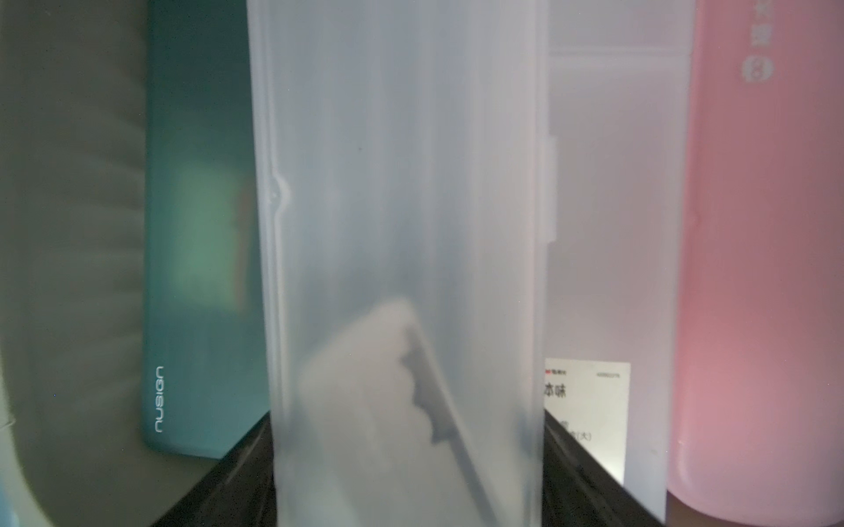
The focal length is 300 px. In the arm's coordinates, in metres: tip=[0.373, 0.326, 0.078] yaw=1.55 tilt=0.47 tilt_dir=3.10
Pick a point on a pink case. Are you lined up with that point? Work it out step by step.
Pink case: pixel (757, 456)
Where the gripper would land: (412, 400)
Gap right in the picture ≈ 0.144 m
Gap up in the picture ≈ -0.024 m
Picture right, in the arm's axes = (cos(yaw), sin(yaw)) = (cos(1.55), sin(1.55)) = (0.021, 1.000)
Picture up, in the arm's axes = (-sin(yaw), cos(yaw)) = (-1.000, 0.021)
Move = gap right × picture right + gap up × picture up = 0.144 × (0.021, 1.000) + (-0.024) × (-1.000, 0.021) = (0.027, 0.143) m
Target = tip + move = (0.373, 0.326) + (0.027, 0.143) = (0.400, 0.469) m
Distance to move = √(0.027² + 0.143²) = 0.146 m
Lined up (within 0.02 m)? 0.146 ≥ 0.02, so no
